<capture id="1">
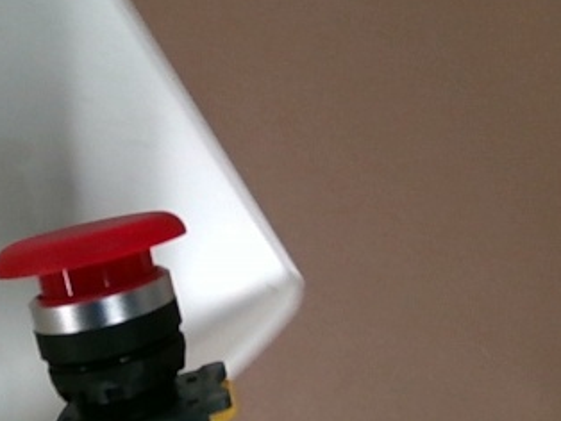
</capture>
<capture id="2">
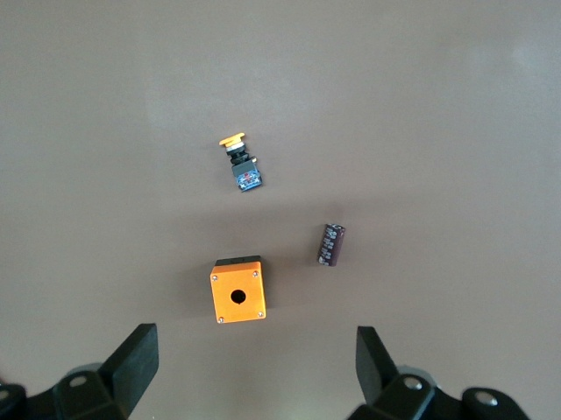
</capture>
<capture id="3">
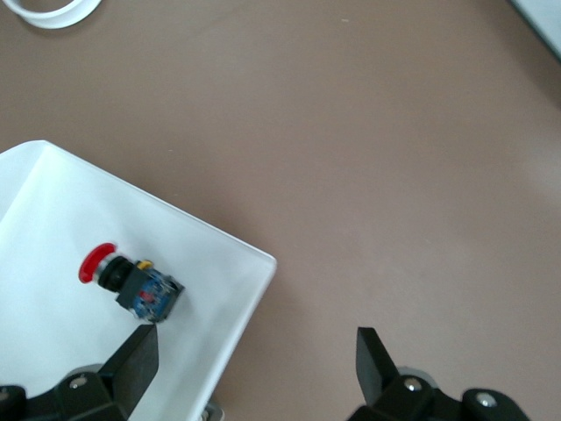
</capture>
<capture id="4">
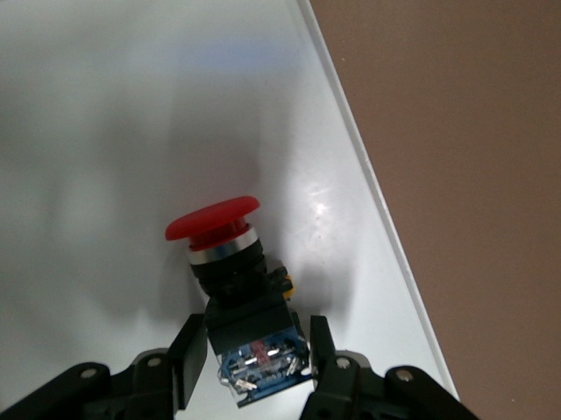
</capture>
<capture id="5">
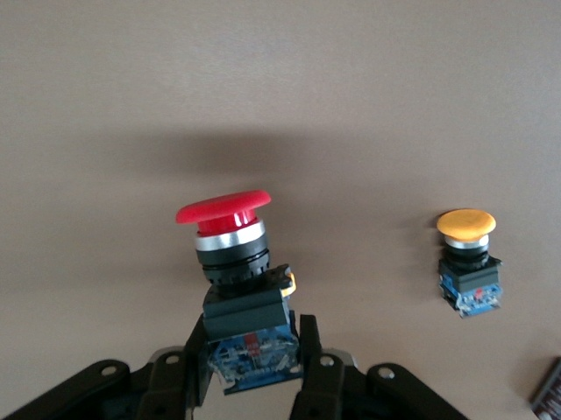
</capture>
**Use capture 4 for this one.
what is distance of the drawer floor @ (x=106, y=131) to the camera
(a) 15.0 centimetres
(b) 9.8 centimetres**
a

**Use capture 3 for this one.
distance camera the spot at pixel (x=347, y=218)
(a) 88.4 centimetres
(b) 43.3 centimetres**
b

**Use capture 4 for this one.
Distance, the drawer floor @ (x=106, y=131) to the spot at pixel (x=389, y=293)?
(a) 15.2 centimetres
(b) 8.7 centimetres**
a

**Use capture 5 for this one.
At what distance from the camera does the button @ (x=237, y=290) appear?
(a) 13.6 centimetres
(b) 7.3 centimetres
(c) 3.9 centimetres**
a

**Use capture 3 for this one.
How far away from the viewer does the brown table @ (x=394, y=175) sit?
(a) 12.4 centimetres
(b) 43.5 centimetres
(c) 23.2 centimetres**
b

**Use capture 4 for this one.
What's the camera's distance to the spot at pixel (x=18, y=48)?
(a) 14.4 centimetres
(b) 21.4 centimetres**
a

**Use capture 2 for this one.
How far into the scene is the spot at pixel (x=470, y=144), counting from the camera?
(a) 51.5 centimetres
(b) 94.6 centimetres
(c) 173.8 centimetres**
a

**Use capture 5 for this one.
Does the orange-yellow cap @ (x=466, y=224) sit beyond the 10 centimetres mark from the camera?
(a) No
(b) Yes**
b

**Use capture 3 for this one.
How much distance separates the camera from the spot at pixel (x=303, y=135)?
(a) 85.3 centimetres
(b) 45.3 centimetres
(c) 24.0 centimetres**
b

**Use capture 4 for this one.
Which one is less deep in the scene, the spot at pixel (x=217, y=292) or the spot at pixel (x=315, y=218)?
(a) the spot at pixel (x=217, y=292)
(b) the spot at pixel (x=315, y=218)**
a

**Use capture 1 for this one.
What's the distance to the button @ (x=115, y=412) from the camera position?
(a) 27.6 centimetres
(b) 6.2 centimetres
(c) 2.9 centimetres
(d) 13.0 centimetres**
d

